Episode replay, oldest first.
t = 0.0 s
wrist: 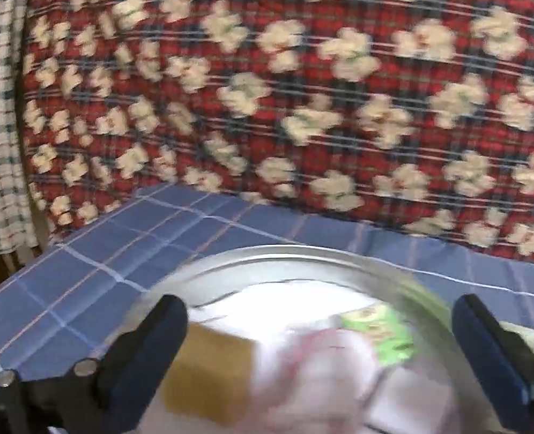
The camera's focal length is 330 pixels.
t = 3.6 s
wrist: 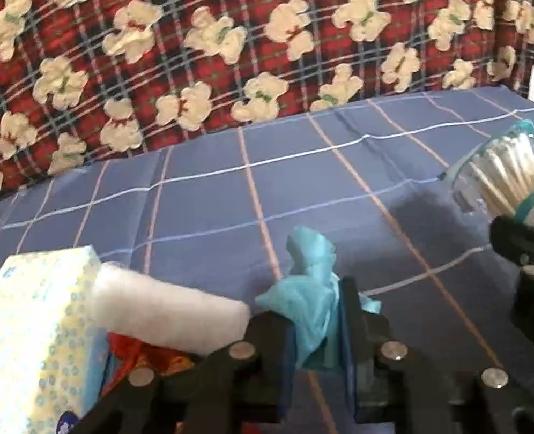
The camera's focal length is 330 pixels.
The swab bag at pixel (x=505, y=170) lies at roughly 13.0 centimeters from the camera.
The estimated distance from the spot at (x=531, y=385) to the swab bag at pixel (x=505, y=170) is 11.4 centimeters.
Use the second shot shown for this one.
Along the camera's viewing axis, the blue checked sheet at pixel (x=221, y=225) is 25.5 centimeters out.
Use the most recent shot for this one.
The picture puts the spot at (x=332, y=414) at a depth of 12.9 centimeters.
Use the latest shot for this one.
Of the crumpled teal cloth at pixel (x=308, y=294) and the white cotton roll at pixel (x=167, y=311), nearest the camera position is the crumpled teal cloth.
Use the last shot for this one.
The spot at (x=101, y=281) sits 13.7 centimeters from the camera.
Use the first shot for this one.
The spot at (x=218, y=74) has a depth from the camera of 45.9 centimeters.
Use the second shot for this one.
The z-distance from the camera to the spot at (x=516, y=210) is 11.9 centimeters.
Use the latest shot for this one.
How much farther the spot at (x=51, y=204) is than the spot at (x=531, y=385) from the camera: 23.1 centimeters.
